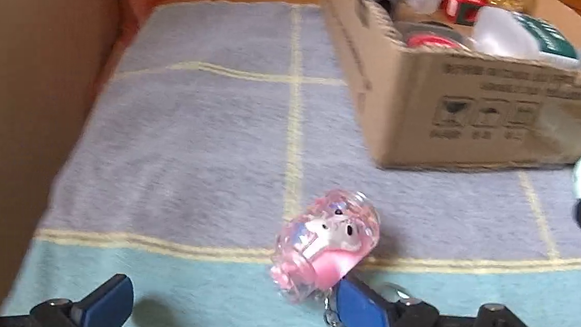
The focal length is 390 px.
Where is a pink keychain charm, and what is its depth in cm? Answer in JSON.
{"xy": [333, 235], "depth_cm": 13.3}
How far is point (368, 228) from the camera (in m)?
0.136
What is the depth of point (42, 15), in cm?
44.3
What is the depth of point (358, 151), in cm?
21.8
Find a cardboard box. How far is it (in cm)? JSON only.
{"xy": [428, 106], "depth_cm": 17.0}
